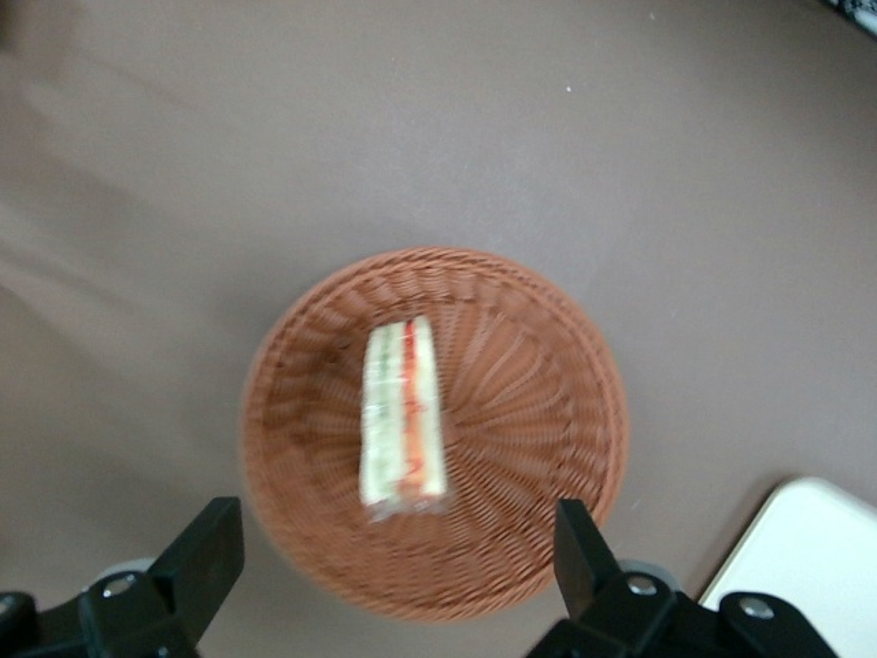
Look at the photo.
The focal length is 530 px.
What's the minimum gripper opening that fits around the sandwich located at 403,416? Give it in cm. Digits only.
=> 5.4
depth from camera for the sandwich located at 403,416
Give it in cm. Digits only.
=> 35.1
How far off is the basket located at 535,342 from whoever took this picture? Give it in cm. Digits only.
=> 43.5
